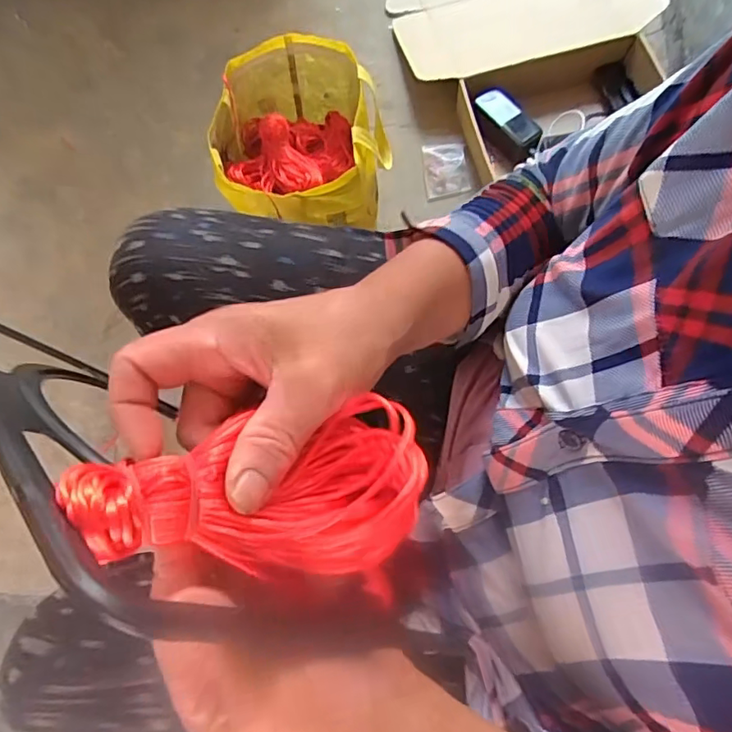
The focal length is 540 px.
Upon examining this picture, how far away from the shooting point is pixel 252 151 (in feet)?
2.887

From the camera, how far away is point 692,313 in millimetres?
240

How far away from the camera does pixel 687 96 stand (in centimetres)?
26.6

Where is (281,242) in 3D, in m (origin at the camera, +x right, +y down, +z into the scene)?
(-0.074, -0.107, 0.464)

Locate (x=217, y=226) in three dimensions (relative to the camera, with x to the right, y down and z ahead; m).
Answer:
(-0.132, -0.124, 0.474)

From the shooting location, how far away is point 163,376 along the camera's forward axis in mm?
232

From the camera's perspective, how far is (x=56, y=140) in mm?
1052

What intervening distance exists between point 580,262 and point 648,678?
0.214m

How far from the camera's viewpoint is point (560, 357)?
30.9cm

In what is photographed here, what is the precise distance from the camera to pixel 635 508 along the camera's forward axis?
25.5cm

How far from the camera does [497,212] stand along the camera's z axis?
13.75 inches

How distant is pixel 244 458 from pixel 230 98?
26.31 inches

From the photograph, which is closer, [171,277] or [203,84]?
[171,277]

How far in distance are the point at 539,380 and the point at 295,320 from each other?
0.158 metres

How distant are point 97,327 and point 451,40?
836 mm

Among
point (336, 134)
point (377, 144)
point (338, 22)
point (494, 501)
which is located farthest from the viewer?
point (338, 22)

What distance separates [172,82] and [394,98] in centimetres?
43.5

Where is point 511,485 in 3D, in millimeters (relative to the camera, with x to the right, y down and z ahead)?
(88, 72, 322)

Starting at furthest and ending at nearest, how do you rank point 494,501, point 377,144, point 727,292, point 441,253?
point 377,144
point 494,501
point 441,253
point 727,292

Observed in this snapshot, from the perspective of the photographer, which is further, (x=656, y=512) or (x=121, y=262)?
(x=121, y=262)

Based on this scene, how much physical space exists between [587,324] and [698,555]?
129mm

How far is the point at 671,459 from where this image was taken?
0.769 ft

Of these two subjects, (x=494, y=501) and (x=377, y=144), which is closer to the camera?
(x=494, y=501)
